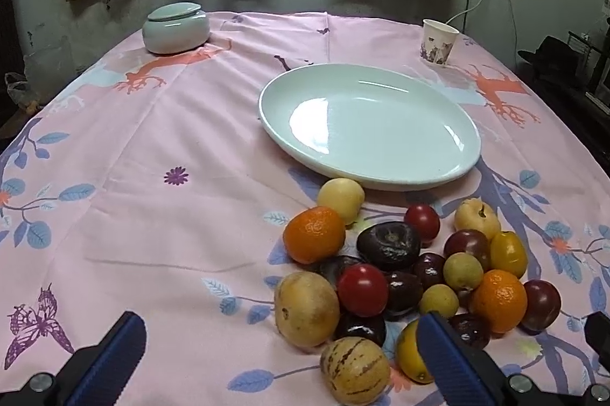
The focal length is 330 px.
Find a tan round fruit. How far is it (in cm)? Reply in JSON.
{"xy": [305, 298], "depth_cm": 18.3}
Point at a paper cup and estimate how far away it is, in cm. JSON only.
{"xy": [439, 36], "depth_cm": 48.7}
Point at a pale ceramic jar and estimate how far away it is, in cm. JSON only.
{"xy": [173, 29], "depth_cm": 52.6}
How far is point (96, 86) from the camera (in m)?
0.47
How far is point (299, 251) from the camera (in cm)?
22.9
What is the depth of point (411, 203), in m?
0.29
